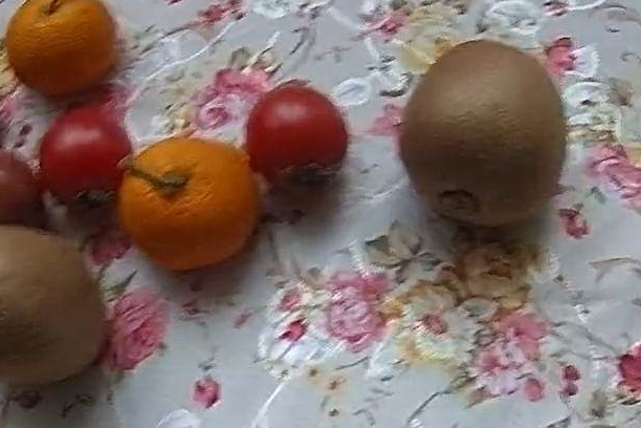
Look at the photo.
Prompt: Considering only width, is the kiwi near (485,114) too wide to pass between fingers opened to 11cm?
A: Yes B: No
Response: B

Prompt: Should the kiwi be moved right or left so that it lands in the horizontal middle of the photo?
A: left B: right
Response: A

